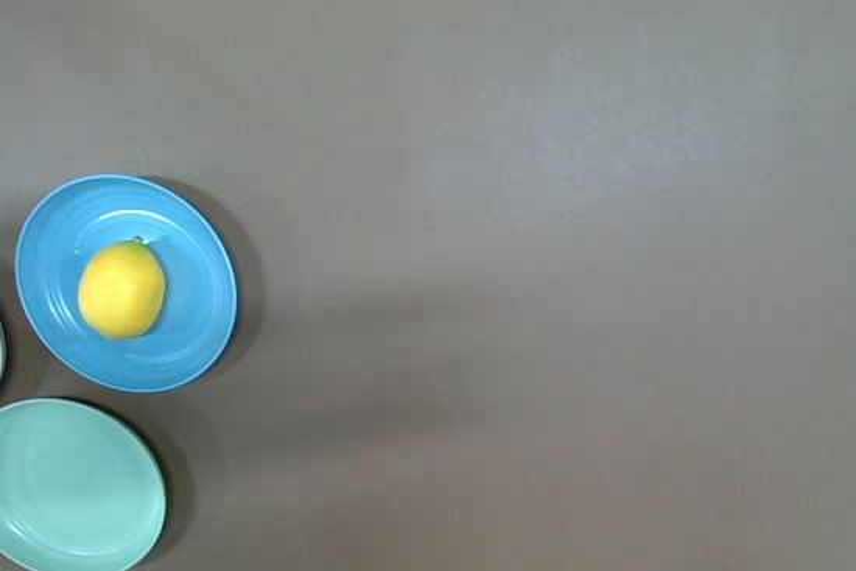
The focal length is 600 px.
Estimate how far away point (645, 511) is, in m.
0.62
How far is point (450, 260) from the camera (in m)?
0.56
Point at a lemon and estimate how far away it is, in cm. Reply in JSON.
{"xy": [122, 290], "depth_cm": 50.2}
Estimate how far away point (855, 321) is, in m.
0.57
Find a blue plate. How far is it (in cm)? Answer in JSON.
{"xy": [195, 333], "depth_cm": 56.8}
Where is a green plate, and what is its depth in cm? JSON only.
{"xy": [69, 487], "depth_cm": 59.9}
